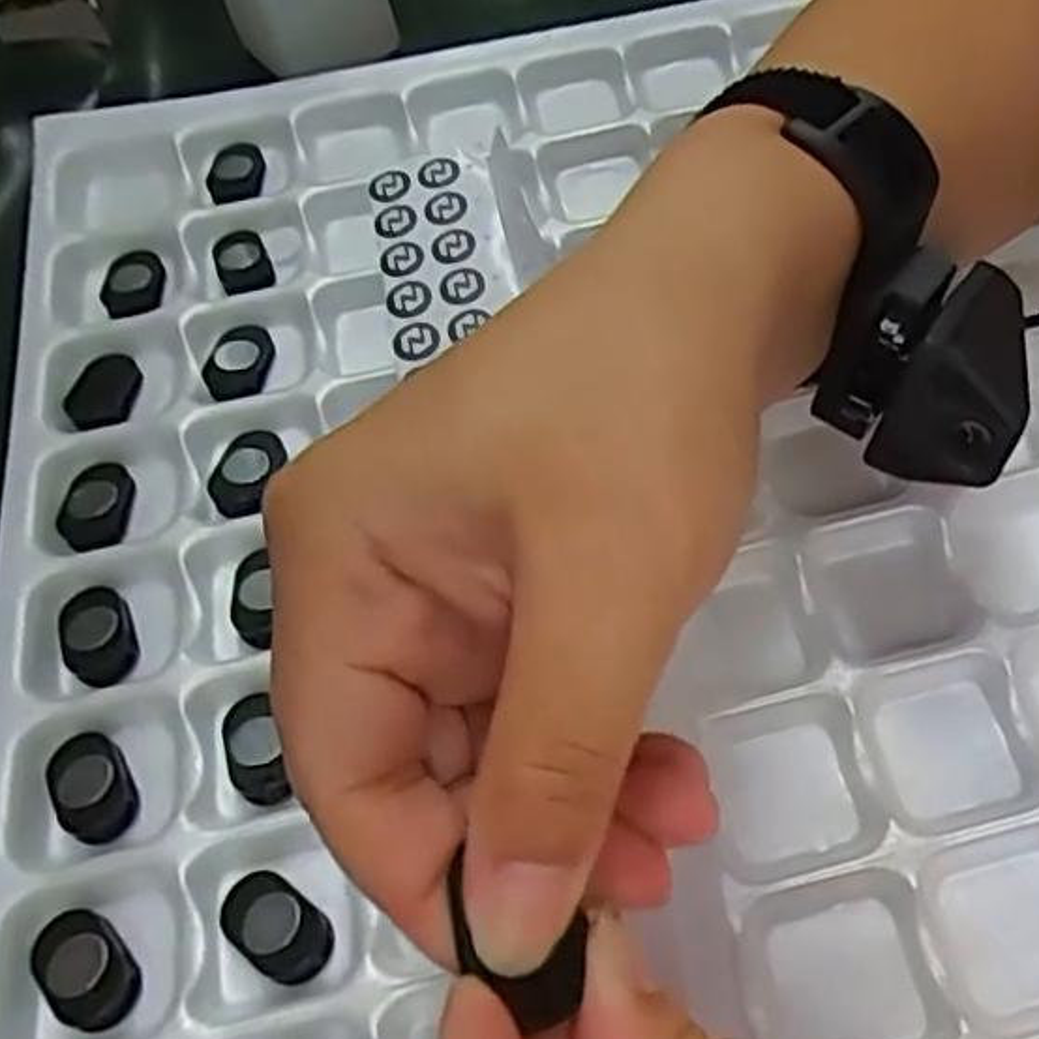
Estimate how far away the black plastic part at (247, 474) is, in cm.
31.7
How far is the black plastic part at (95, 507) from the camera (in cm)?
31.5
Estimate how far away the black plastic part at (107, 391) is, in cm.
33.6
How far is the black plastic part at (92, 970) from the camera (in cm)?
24.7
